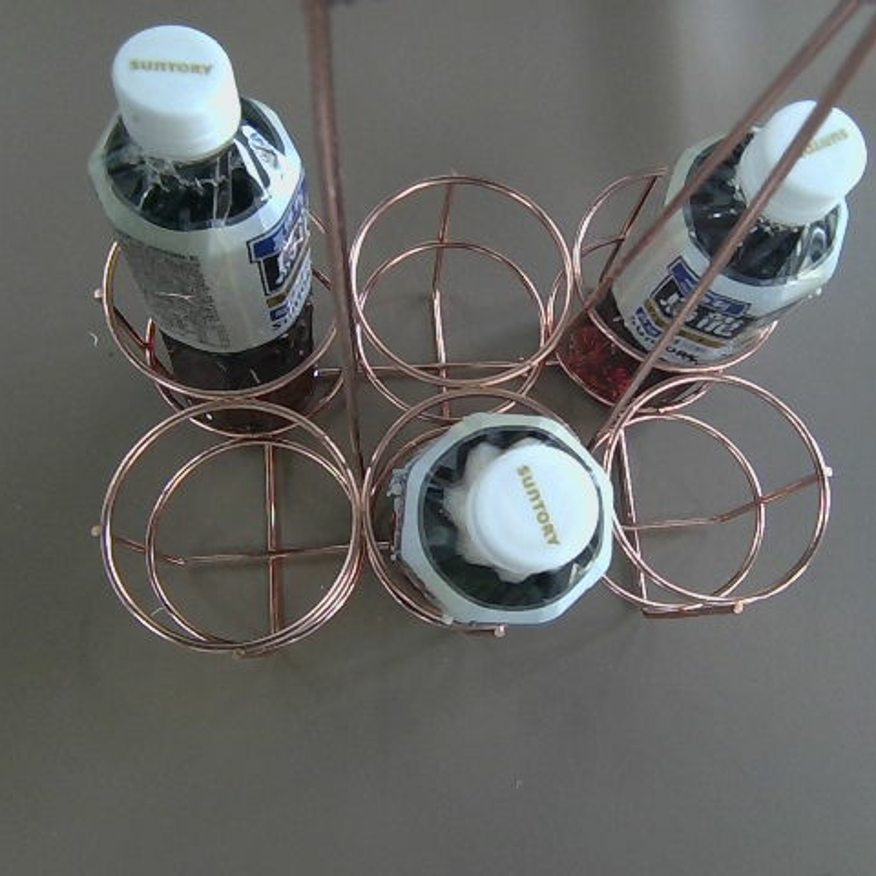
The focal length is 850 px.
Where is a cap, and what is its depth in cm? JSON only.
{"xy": [174, 81], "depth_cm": 21.6}
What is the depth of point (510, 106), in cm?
47.5
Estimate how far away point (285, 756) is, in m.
0.38
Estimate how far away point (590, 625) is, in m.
0.41
